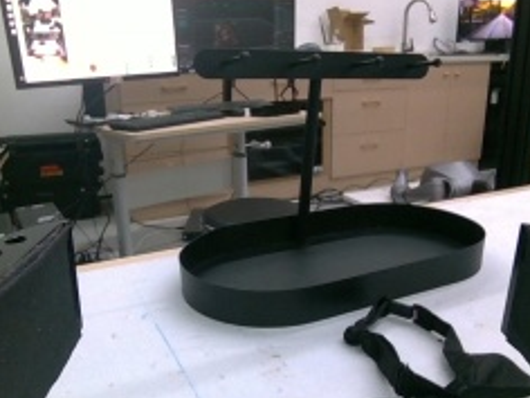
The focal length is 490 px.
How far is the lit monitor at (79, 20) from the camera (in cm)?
173.4
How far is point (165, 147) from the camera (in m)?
2.634
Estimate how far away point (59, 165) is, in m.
2.709
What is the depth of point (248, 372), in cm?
31.0
